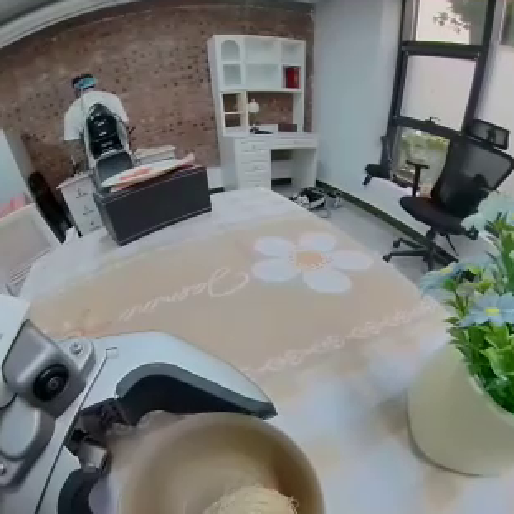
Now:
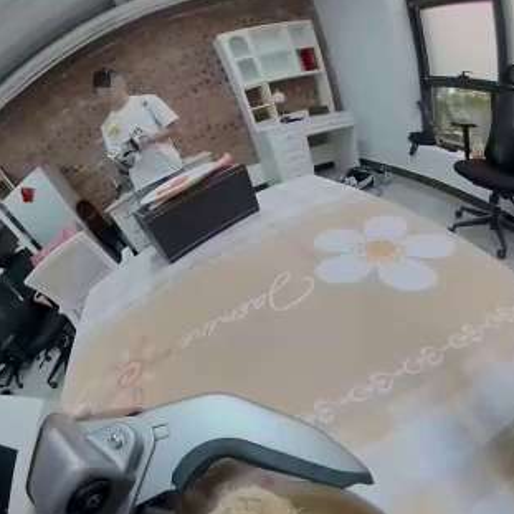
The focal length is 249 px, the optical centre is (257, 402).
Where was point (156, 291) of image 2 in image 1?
[102, 269]
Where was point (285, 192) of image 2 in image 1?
[237, 199]
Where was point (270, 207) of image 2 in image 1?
[221, 210]
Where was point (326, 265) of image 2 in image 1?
[261, 265]
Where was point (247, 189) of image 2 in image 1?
[203, 189]
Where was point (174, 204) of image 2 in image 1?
[134, 191]
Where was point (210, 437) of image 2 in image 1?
[151, 361]
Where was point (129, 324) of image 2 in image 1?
[73, 297]
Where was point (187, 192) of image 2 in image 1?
[148, 182]
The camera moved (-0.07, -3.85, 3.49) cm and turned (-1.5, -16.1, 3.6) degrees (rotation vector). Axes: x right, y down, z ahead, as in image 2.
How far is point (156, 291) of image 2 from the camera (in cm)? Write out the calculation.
Same point in image 1: (102, 269)
Lens distortion: too large to triangulate
Estimated depth ≈ 37.3 cm
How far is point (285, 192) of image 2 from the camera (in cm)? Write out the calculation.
Same point in image 1: (237, 199)
Lens distortion: too large to triangulate
Estimated depth ≈ 43.2 cm
